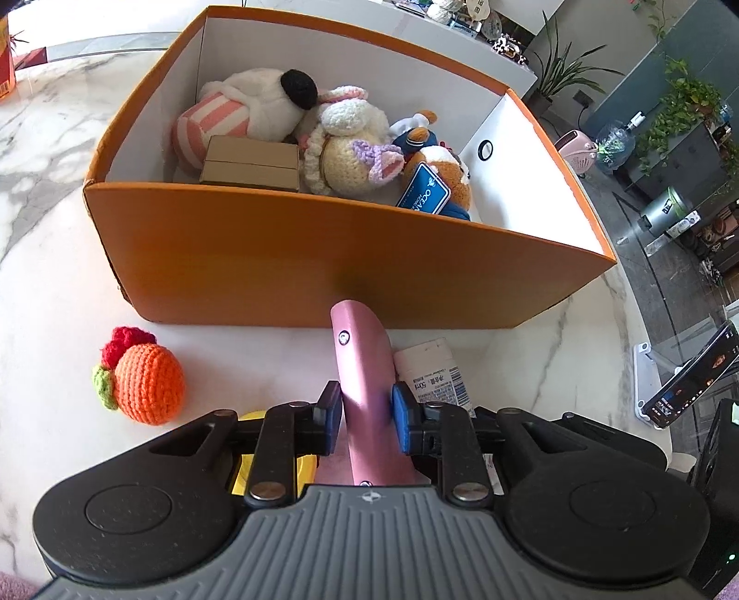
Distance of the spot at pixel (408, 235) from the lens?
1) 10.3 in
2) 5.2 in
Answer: 2)
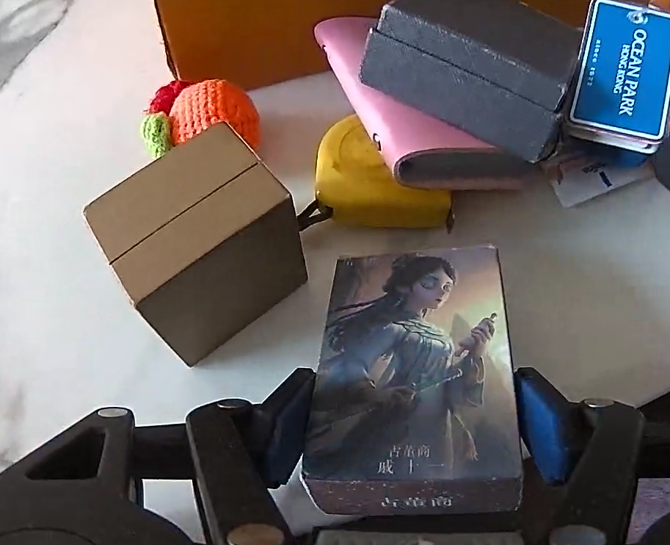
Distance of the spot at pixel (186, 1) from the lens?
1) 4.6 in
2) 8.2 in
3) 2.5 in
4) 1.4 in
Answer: 2)
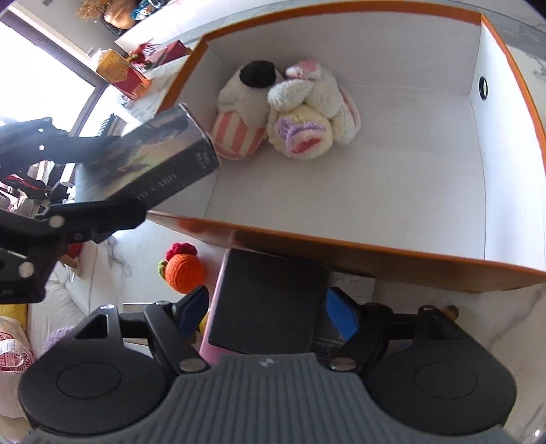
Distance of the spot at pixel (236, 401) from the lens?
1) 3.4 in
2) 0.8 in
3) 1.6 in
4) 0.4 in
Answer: 3)
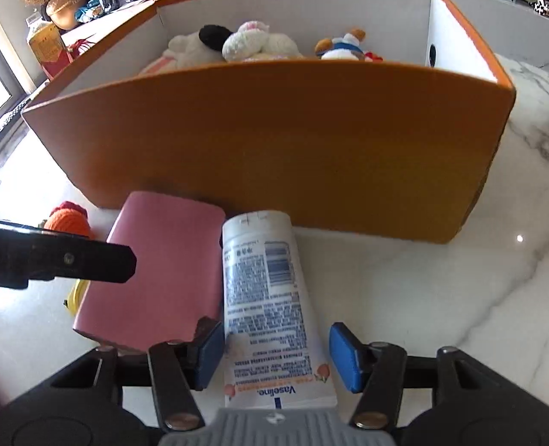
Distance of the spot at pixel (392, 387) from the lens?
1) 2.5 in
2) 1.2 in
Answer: 1)
